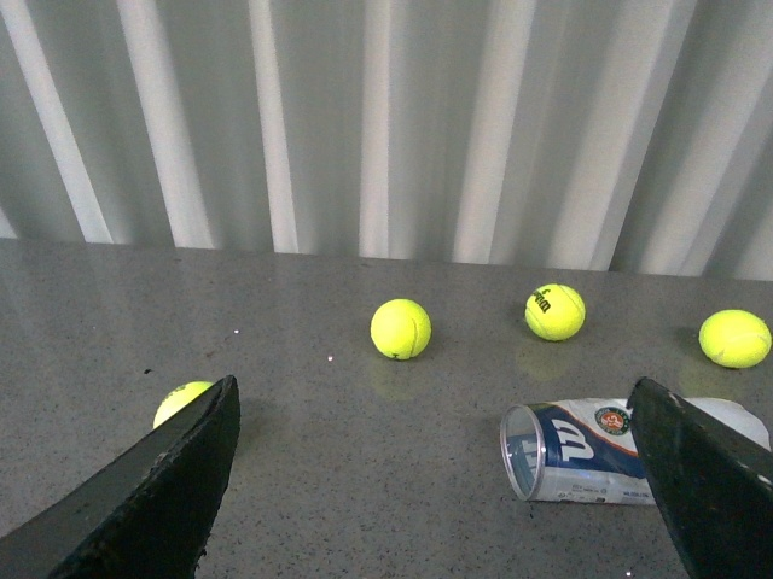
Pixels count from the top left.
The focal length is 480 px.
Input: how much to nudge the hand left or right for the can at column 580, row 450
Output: Right 0.139 meters.
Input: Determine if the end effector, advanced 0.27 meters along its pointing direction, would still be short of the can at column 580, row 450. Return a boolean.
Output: False
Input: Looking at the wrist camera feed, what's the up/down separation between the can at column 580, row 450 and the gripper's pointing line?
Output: Down 0.213 meters.
